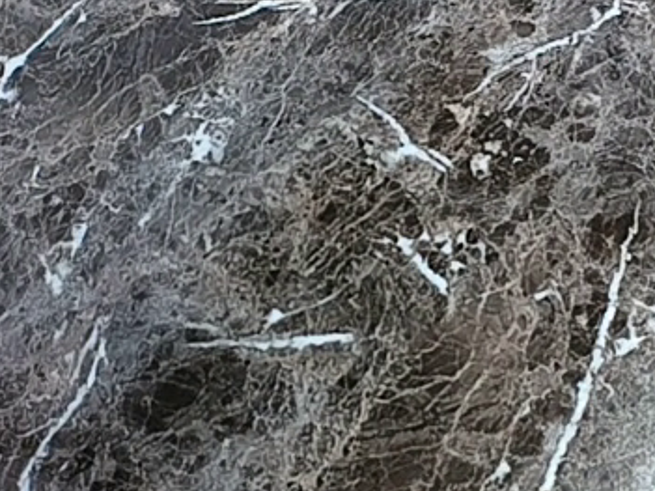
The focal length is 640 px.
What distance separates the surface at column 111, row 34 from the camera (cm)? 40.0 centimetres
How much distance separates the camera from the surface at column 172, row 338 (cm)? 32.6 centimetres
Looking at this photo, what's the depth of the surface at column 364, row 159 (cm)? 36.0 centimetres
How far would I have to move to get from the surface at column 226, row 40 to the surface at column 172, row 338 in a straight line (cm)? 19.3 centimetres
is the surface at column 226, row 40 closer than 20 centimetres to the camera no
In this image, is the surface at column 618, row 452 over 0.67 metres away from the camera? no
